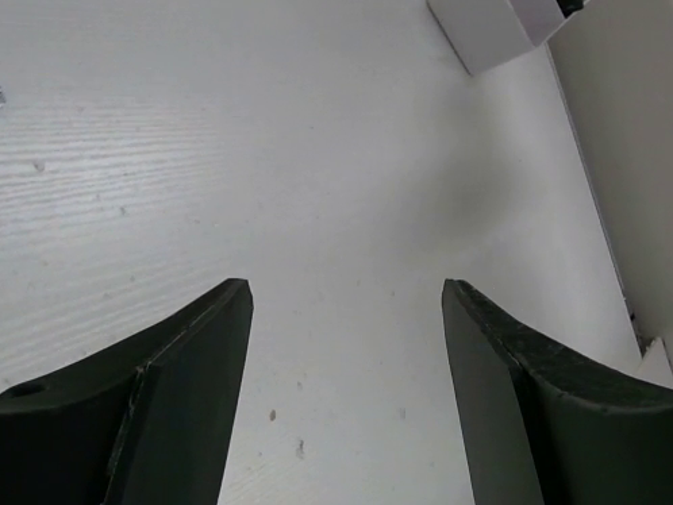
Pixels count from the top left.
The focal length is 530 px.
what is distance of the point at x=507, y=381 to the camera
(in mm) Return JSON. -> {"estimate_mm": 81}
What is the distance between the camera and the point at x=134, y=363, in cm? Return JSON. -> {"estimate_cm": 8.9}
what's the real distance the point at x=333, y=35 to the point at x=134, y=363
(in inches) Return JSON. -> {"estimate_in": 14.0}
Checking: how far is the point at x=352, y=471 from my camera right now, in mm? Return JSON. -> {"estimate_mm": 330}
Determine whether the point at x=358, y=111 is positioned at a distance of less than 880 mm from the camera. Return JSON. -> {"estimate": true}
